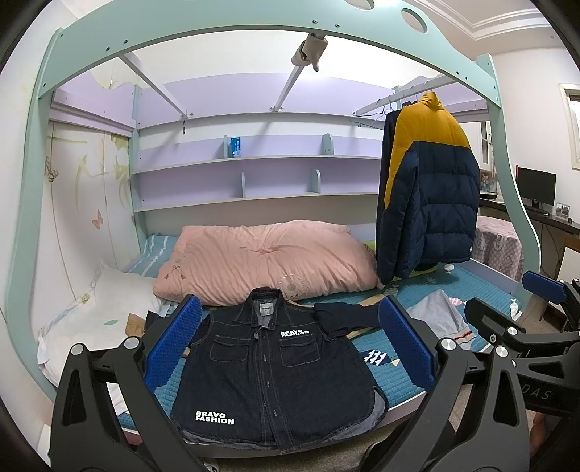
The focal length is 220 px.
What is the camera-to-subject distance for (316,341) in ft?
2.104

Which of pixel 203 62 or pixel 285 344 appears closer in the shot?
pixel 285 344

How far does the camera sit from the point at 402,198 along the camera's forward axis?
27.19 inches

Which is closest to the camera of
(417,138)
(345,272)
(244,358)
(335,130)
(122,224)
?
(244,358)

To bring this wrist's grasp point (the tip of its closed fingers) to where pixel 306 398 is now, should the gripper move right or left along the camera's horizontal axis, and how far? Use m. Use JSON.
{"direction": "right", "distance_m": 0.041}

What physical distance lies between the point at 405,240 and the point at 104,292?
4.037 feet

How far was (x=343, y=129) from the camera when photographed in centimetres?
139.5

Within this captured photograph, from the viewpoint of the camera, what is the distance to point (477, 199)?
726 millimetres

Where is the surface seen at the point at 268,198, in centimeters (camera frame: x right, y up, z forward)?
(-12.5, 20.8, 125.8)

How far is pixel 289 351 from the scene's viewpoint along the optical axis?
0.607m

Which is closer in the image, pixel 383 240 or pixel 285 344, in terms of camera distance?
pixel 285 344

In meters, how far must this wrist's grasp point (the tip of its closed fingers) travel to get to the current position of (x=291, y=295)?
0.750

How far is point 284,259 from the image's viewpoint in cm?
89.4

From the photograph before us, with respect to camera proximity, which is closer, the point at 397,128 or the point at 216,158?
the point at 397,128

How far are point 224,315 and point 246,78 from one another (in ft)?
4.383

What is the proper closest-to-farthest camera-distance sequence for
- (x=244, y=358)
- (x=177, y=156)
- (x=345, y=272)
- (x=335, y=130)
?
(x=244, y=358), (x=345, y=272), (x=177, y=156), (x=335, y=130)

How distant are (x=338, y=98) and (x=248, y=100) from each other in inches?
23.97

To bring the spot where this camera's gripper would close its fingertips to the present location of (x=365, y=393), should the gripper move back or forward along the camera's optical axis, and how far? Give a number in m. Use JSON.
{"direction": "forward", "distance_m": 0.306}

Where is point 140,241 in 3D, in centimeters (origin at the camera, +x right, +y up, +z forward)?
(-98.4, -4.9, 121.6)

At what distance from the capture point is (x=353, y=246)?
955 millimetres

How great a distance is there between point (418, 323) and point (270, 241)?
3.151ft

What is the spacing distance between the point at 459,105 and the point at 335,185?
3.179 ft

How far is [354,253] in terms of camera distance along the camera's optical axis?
92.5cm

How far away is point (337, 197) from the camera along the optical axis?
1424 millimetres

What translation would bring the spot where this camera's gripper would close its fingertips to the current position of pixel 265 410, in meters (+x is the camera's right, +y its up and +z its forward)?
(-0.058, -0.375, 0.267)

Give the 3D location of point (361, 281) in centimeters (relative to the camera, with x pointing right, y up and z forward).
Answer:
(29.7, -19.7, 88.4)

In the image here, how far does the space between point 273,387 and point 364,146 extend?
1511 millimetres
